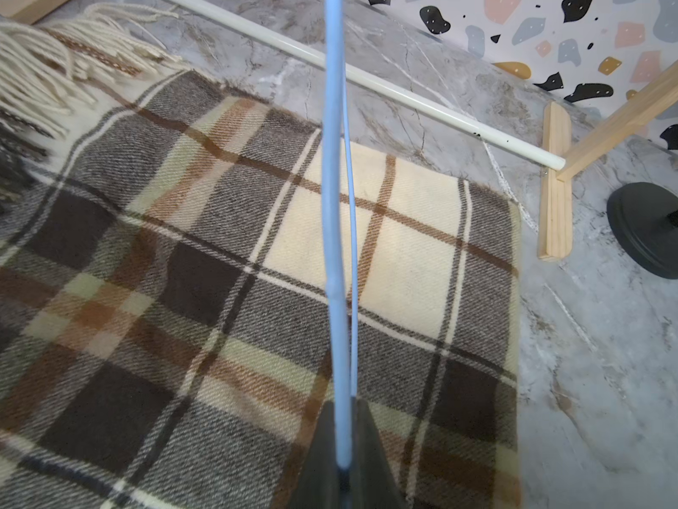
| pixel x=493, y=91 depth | 375 mm |
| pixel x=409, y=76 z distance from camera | 360 mm |
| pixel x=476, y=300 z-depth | 218 mm |
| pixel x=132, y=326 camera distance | 182 mm |
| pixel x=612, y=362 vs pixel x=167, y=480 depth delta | 105 mm |
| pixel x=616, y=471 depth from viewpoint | 224 mm |
